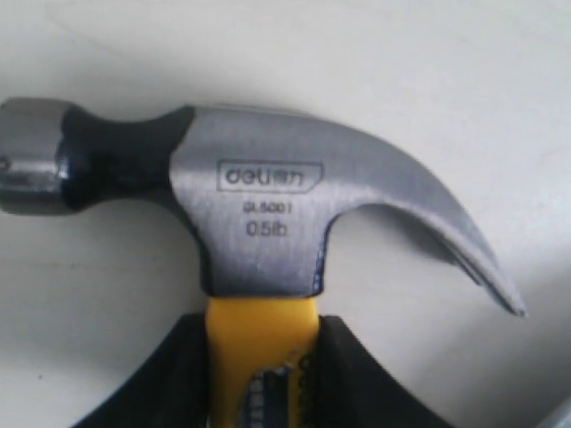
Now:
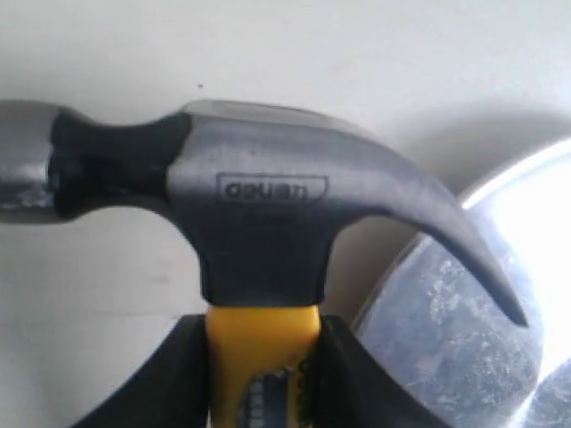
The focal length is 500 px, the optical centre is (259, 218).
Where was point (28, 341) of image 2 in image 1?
hidden
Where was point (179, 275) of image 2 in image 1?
hidden
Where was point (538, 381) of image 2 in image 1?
out of view
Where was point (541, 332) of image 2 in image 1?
out of view
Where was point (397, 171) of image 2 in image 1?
moved
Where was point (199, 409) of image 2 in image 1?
on the gripper
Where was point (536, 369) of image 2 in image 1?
out of view
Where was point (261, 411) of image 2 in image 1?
moved
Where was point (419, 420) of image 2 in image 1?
on the gripper
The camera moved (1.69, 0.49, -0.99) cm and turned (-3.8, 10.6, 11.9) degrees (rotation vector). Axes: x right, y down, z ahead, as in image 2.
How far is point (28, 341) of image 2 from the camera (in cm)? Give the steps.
Same point in image 1: hidden, so can't triangulate
Estimated depth ≈ 13.2 cm
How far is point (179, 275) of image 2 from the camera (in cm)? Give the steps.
Same point in image 1: hidden, so can't triangulate
Estimated depth ≈ 14.1 cm
